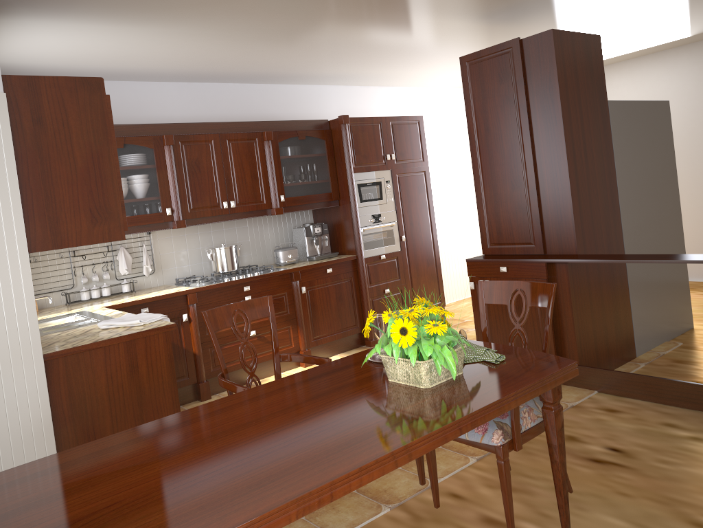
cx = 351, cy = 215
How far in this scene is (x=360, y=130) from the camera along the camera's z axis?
5.46 m

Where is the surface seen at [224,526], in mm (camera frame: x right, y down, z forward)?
(-233, 569, 1112)

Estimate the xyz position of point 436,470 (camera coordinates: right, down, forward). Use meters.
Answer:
(0.30, 0.90, 2.15)

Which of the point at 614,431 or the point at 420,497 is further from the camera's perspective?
the point at 614,431

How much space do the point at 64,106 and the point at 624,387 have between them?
10.8 ft

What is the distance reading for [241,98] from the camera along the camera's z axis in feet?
17.7

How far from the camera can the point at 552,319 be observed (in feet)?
12.5

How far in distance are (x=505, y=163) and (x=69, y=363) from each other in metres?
2.84

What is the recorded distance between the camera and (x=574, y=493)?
2.52 metres

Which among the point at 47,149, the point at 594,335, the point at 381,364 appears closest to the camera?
the point at 381,364

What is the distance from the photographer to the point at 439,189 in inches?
271

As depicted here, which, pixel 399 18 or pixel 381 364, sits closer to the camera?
pixel 381 364

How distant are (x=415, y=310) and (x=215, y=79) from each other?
3.80 metres

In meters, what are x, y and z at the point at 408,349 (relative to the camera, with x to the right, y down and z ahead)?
(0.16, 0.38, 1.73)

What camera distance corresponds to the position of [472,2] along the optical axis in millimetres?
3826

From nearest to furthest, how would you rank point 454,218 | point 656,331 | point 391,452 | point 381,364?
point 391,452 → point 381,364 → point 656,331 → point 454,218

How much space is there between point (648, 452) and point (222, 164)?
340 cm

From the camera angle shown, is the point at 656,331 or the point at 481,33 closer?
the point at 656,331

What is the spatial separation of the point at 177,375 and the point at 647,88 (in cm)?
559

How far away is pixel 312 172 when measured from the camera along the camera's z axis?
17.2 ft

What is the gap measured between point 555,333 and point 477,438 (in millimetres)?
2070

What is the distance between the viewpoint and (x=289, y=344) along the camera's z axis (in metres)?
4.89

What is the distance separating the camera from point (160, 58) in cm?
421
